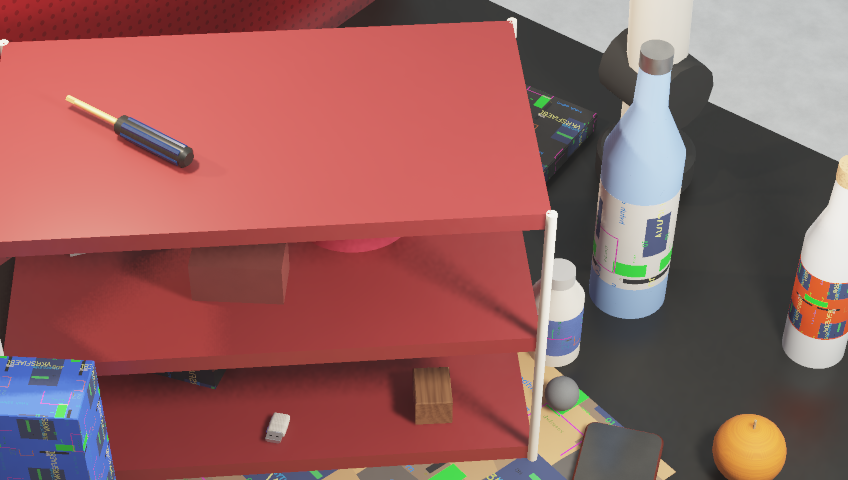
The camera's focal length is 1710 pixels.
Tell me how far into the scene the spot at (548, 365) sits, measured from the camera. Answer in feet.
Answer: roughly 5.3 ft
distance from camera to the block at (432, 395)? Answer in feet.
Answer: roughly 5.1 ft
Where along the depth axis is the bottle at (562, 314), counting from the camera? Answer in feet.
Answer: roughly 5.2 ft
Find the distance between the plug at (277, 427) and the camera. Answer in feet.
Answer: roughly 5.1 ft
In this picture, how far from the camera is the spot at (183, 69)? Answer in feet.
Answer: roughly 4.8 ft
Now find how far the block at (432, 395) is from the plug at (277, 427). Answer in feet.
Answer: roughly 0.5 ft
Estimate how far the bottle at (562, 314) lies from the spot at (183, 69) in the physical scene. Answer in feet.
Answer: roughly 1.4 ft
